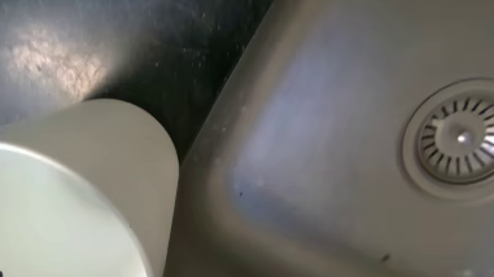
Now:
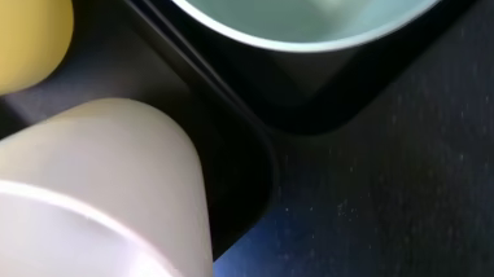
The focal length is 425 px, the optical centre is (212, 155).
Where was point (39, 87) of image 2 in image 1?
out of view
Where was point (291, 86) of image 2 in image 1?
out of view
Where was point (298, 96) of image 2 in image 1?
out of view
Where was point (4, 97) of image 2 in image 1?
out of view
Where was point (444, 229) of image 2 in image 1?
out of view
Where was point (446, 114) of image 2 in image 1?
out of view
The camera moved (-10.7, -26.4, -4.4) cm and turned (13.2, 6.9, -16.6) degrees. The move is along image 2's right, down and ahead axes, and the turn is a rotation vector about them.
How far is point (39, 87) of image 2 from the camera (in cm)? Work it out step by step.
In image 1: out of view, so can't triangulate
Depth: about 18.6 cm
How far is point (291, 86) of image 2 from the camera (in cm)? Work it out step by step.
In image 1: out of view, so can't triangulate
Depth: about 18.3 cm
